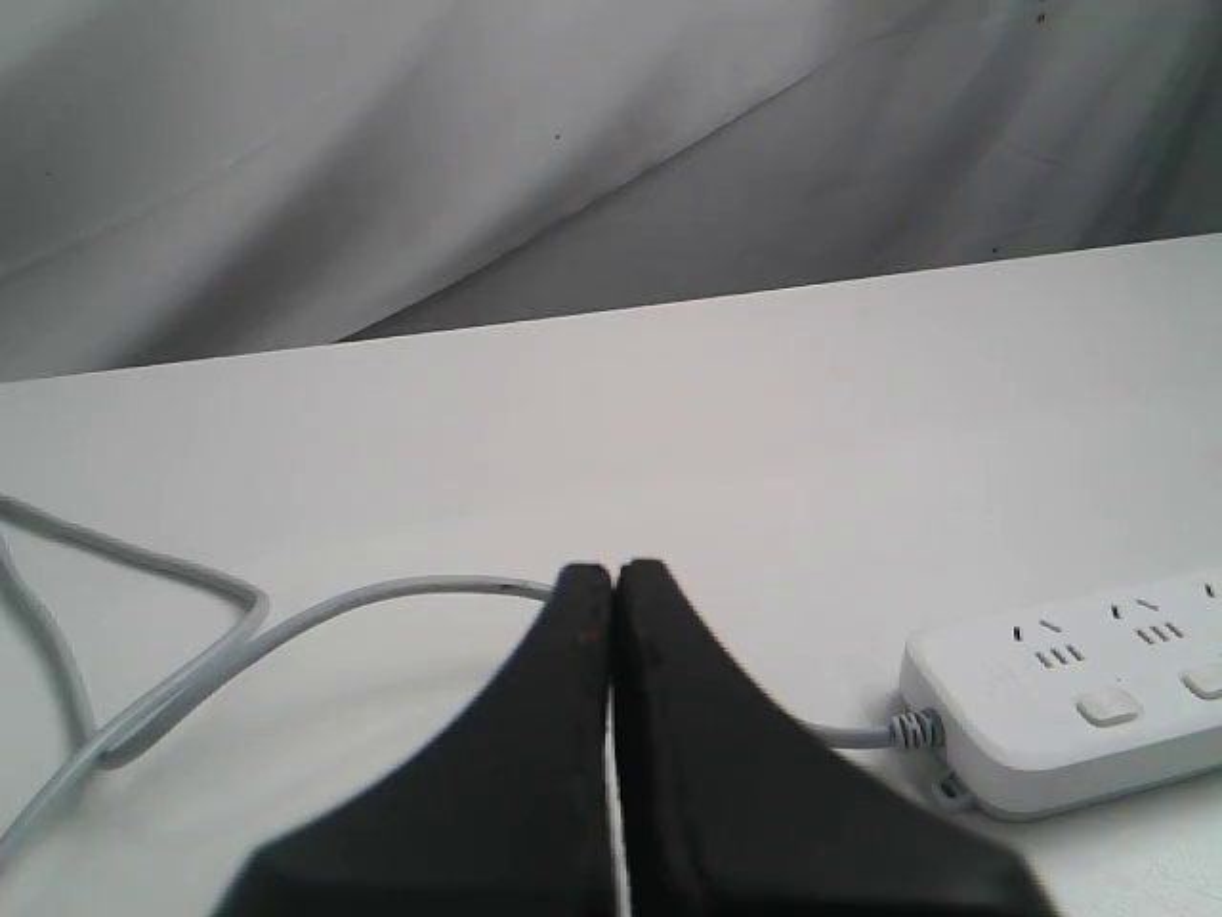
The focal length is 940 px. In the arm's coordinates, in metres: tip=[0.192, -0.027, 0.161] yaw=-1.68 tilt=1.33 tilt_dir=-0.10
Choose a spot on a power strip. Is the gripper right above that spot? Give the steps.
Power strip: at (1079, 702)
Going straight down, the gripper lands: below the image
Gap right in the image ≈ 0.152 m
Gap up in the image ≈ 0.128 m
Image right, in the arm's axes = (cos(yaw), sin(yaw)) = (cos(-1.68), sin(-1.68)) = (-0.109, -0.994)
Image up, in the arm's axes = (-sin(yaw), cos(yaw)) = (0.994, -0.109)
Move = gap right × image right + gap up × image up = 0.152 × (-0.109, -0.994) + 0.128 × (0.994, -0.109) = (0.111, -0.165) m
Goal = tip + move = (0.192, -0.027) + (0.111, -0.165) = (0.303, -0.192) m
Distance to move = √(0.111² + (-0.165)²) = 0.199 m
Lined up (within 0.02 m)? 0.199 ≥ 0.02, so no
